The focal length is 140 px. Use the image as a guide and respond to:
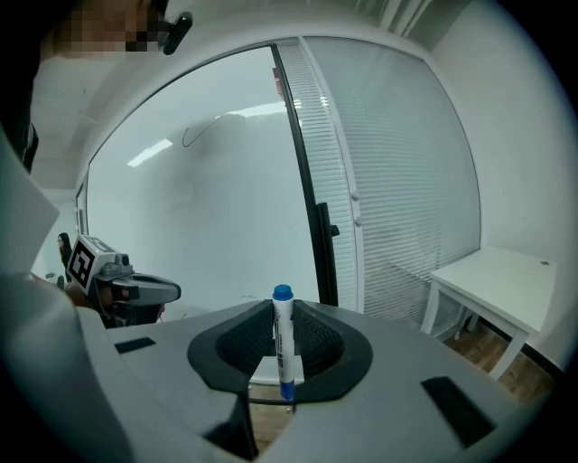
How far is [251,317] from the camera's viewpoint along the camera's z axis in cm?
7.6

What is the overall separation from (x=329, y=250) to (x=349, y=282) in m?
0.434

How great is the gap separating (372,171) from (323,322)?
26.76 inches

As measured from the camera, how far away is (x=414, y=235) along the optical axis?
0.550 m

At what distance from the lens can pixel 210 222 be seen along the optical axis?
28.4 cm

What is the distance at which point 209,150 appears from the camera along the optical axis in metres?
0.272

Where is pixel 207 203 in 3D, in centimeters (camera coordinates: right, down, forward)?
(-18.4, -6.2, 28.1)

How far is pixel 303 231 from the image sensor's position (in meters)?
0.276

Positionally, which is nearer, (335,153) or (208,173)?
(208,173)

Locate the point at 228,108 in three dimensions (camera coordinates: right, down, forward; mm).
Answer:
(-153, -307, 261)

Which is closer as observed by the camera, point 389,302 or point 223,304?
point 223,304

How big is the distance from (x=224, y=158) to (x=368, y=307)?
0.874 m

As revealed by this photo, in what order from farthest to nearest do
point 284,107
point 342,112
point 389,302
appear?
1. point 389,302
2. point 342,112
3. point 284,107

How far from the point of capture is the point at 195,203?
0.927ft

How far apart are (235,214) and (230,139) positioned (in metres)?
0.178

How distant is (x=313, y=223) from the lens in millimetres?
272

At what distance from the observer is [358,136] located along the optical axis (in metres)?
0.527
